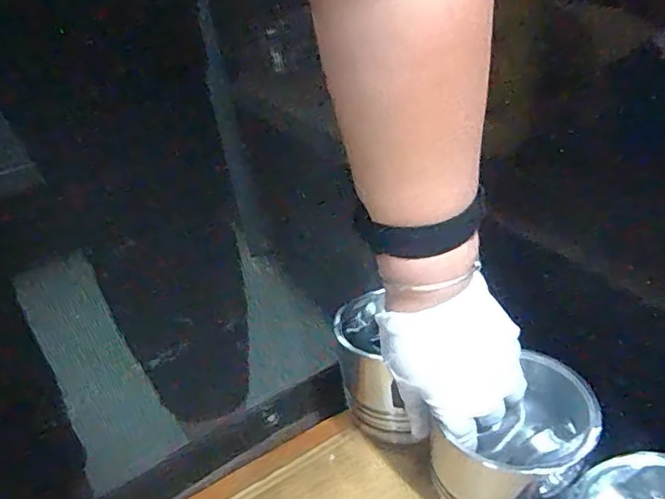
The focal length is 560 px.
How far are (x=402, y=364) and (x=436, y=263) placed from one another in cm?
7.4

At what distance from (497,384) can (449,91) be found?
0.210 meters

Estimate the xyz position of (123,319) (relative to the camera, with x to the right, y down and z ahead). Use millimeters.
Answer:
(-206, 70, 549)

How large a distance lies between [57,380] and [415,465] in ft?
1.124

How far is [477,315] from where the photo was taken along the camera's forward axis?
1.265 feet

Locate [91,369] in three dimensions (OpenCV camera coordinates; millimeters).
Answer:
(-234, 117, 537)

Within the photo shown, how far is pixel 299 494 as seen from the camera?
1.509ft

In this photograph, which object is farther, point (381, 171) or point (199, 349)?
point (199, 349)

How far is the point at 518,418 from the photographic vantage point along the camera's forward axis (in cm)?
44.5

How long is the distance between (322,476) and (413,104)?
0.329 m

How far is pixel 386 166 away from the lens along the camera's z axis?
0.310 meters

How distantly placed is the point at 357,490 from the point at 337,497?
1.8 cm

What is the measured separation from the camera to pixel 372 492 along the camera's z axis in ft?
1.479

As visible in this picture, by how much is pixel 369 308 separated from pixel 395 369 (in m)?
0.157

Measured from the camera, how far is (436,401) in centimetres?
37.5

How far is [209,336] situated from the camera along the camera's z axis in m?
0.593

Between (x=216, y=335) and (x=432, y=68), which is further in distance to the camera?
(x=216, y=335)

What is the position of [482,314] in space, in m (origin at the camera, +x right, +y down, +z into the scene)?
(0.103, 0.046, 0.386)

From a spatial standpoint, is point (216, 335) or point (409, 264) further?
point (216, 335)

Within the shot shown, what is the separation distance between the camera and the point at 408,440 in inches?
19.57

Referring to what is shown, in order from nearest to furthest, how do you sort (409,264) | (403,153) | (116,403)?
(403,153) → (409,264) → (116,403)

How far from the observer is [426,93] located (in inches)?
11.09

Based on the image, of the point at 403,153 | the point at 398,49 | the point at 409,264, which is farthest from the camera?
the point at 409,264
